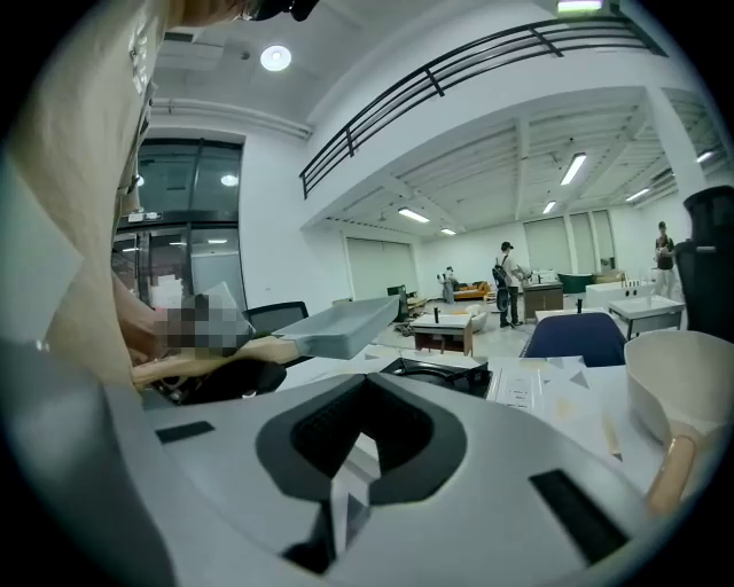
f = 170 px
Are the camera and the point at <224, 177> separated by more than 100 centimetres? yes
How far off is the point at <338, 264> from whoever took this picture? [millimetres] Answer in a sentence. The estimated depth of the point at <338, 264> from the camera is 4086 millimetres.
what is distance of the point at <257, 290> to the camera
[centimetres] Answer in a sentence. From where the picture was taken, the point at <257, 290> is about 275.6 centimetres away.
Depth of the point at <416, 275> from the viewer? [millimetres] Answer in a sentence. Along the camera's viewing axis, the point at <416, 275> is 6328 millimetres out.
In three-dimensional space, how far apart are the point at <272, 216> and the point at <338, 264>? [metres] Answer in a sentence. From the point at <272, 216> to the point at <338, 264> it is 1.806 metres.
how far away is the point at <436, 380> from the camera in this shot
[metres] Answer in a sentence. Relative to the camera, the point at <436, 380> sits at a depth of 0.271 metres.
